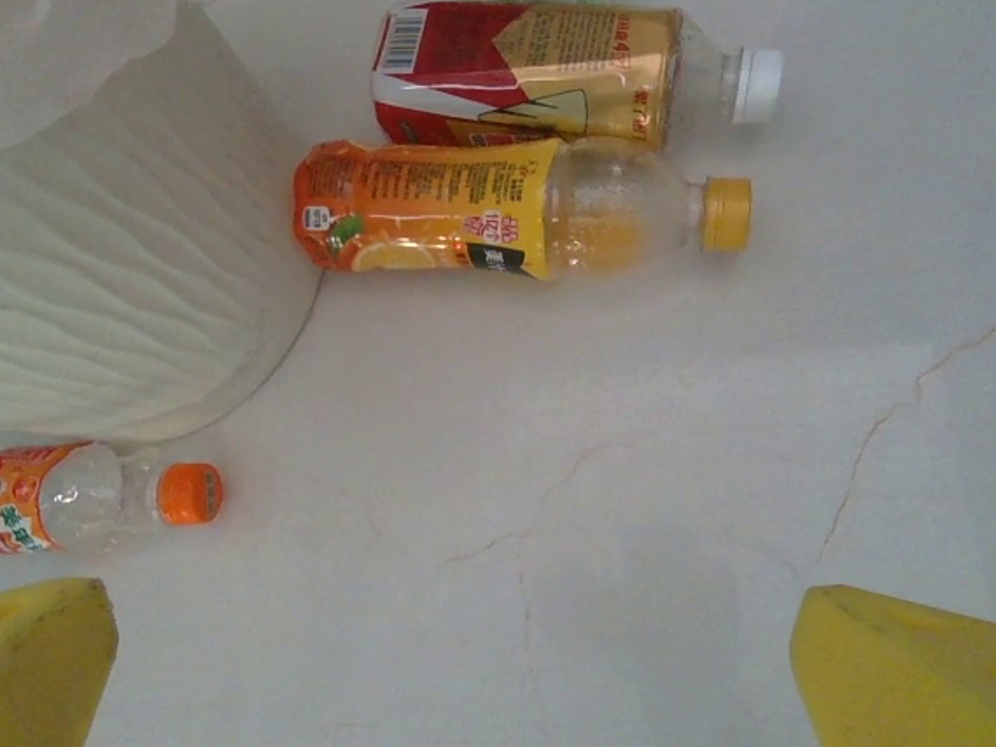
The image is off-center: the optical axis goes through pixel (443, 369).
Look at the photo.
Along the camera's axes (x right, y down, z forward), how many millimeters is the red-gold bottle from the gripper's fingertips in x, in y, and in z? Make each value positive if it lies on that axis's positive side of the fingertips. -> [39, -162, 206]
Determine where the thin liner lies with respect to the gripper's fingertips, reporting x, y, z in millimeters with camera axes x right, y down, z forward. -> [-88, -110, 54]
